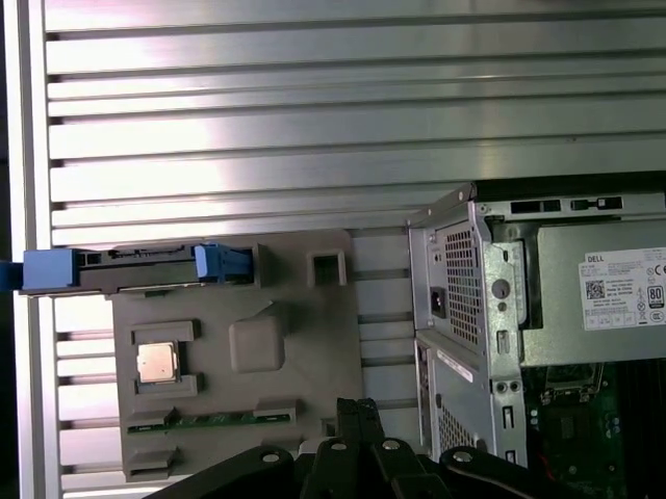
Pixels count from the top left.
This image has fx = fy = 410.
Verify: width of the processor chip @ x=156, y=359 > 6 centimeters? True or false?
false
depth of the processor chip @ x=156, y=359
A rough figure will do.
approximately 35 centimeters
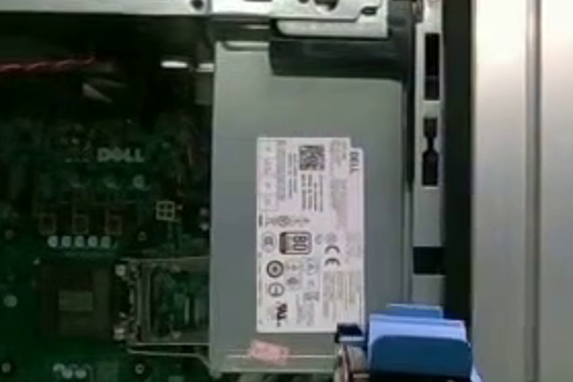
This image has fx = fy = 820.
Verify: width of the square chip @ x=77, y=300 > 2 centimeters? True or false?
true
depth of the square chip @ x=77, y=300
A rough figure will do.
approximately 46 centimeters
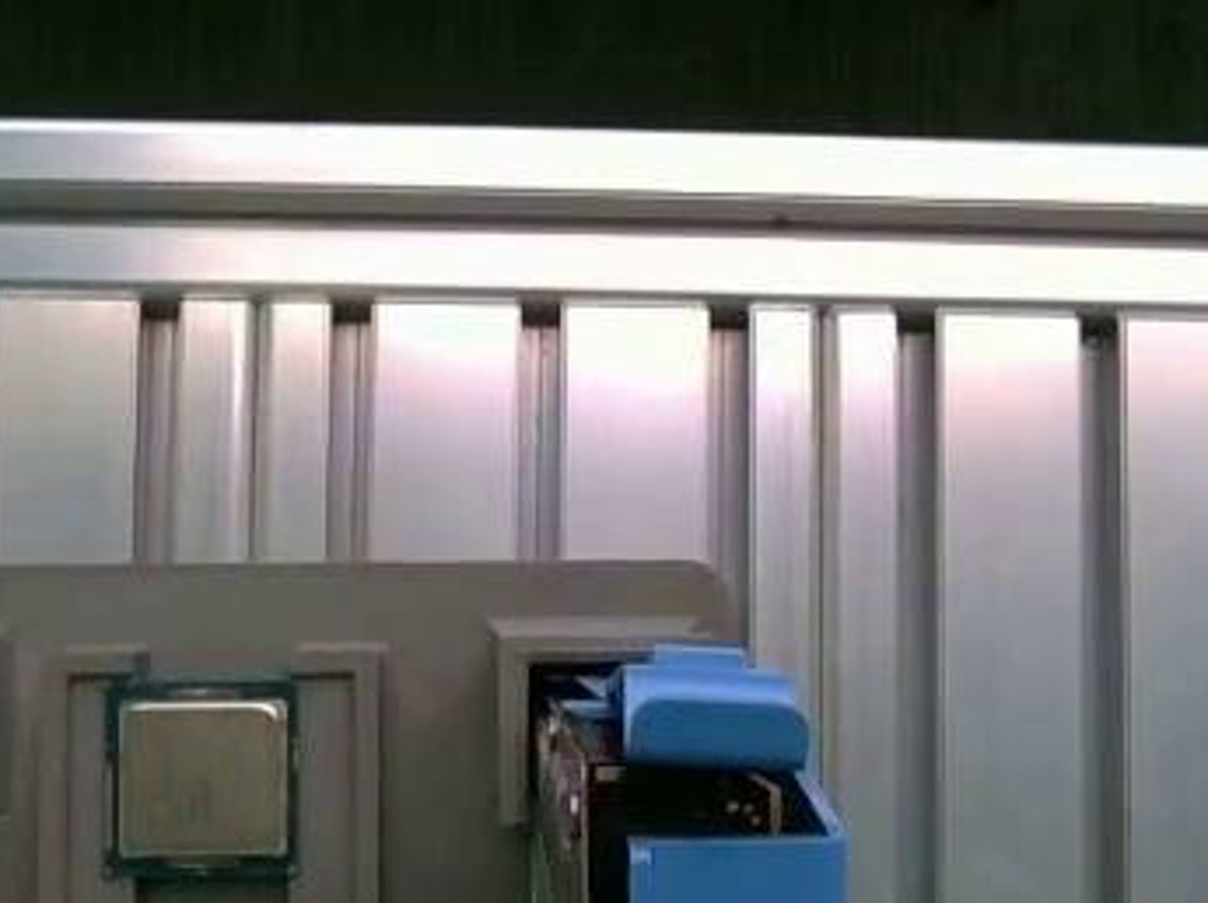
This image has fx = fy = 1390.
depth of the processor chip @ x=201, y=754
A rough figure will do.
approximately 26 centimeters
